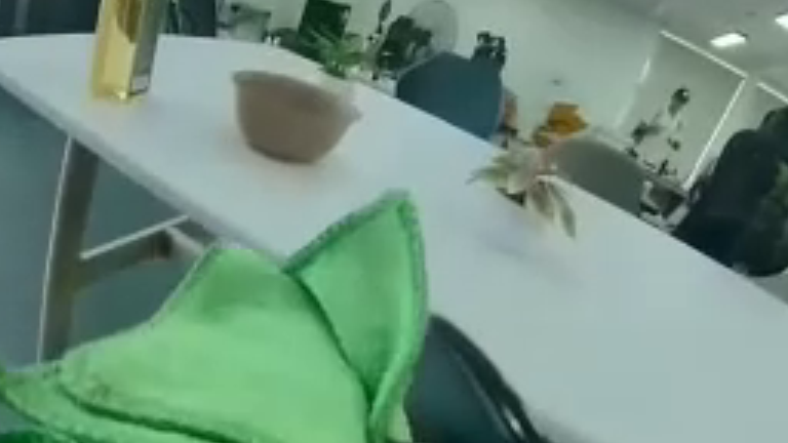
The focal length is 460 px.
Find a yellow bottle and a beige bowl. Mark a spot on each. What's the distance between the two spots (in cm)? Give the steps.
Yellow bottle: at (136, 4), depth ~ 33.4 cm
Beige bowl: at (293, 118), depth ~ 34.2 cm
Difference in the image plane ~ 16.1 cm
Depth difference = 34.2 - 33.4 = 0.8 cm
Straight-line distance = sqrt(difference in the image plane**2 + depth difference**2) = sqrt(16.1**2 + 0.8**2) = 16.1 cm
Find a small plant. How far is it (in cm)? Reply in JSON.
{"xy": [518, 173], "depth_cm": 34.0}
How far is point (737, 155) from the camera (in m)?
1.064
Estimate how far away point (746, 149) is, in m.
1.045
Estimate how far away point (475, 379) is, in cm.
14.8
